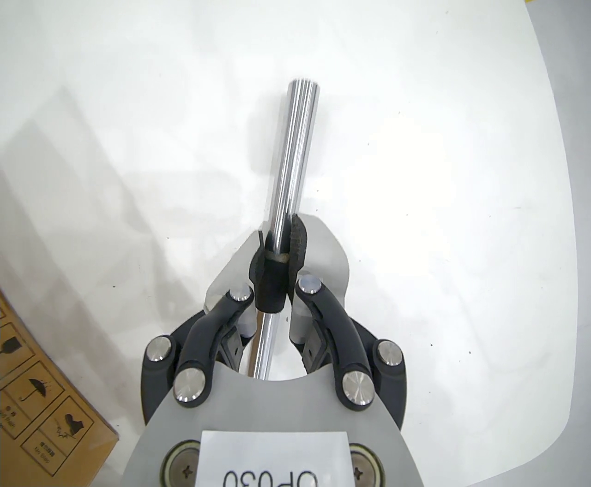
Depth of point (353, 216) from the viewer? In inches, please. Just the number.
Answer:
5.0
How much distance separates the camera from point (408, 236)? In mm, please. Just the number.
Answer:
129
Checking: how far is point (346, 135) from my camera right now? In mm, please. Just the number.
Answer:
118
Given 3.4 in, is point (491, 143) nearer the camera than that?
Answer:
No
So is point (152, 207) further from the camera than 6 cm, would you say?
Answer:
Yes
